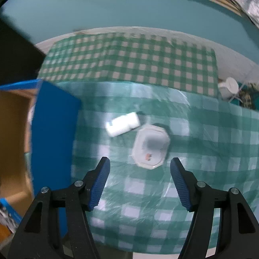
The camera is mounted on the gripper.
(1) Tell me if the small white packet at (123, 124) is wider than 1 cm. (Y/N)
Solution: Y
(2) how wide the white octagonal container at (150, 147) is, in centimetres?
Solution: 5.4
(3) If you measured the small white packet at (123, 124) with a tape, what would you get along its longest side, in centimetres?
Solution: 5.3
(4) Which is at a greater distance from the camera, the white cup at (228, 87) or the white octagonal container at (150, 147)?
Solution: white cup
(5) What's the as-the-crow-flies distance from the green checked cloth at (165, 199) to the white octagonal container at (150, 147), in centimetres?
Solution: 10.8
